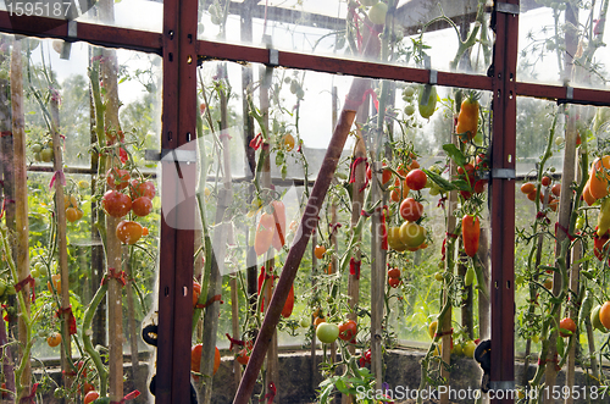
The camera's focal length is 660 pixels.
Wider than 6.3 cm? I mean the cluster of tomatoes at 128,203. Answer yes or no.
Yes
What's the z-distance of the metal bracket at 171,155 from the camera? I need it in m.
1.264 m
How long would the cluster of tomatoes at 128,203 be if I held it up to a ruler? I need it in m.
0.163 m
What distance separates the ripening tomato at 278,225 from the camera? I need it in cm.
160.8 cm
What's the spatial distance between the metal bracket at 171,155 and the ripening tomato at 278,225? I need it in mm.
421 mm
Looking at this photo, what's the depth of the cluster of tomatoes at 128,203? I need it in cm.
142.4 cm
